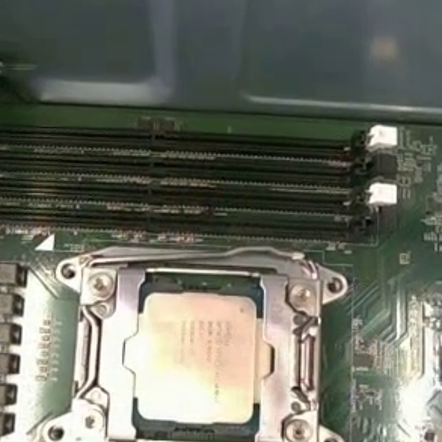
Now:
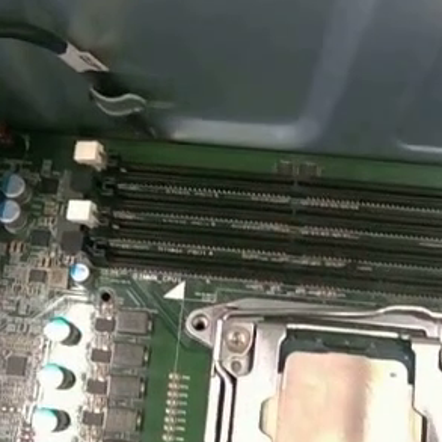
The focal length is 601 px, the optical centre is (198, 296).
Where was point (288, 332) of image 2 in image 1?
[148, 276]
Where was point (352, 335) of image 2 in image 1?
[207, 276]
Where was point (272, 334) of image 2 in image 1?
[132, 278]
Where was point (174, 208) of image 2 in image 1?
[41, 166]
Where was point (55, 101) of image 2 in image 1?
out of view
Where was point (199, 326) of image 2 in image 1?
[69, 275]
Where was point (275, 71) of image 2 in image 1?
[112, 31]
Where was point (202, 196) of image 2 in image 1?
[68, 154]
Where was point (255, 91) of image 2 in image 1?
[101, 50]
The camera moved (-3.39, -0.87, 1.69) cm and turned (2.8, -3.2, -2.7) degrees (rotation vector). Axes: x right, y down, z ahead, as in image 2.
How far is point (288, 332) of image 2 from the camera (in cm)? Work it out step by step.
Same point in image 1: (148, 276)
Lens distortion: small
With the camera's turn undone = (148, 276) rotated by (-2.8, 3.2, 2.7) degrees = (182, 304)
Disparity in x = 182 - 288 = -106 px
Pixels from centre = 182 - 198 = -16 px
Depth = (focal length * move right - pixels from centre * move ahead) / disparity = (601 * (-3.39) - (-16) * 1.69) / (-106) = (-2037.39 - (-27.04)) / (-106) = -2010.35 / (-106) = 19.0 cm
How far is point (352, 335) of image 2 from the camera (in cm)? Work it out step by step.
Same point in image 1: (207, 276)
Lens distortion: small
With the camera's turn undone = (207, 276) rotated by (-2.8, 3.2, 2.7) degrees = (241, 307)
Disparity in x = 241 - 352 = -111 px
Pixels from centre = 241 - 198 = 43 px
Depth = (focal length * move right - pixels from centre * move ahead) / disparity = (601 * (-3.39) - 43 * 1.69) / (-111) = (-2037.39 - 72.67) / (-111) = -2110.06 / (-111) = 19.0 cm
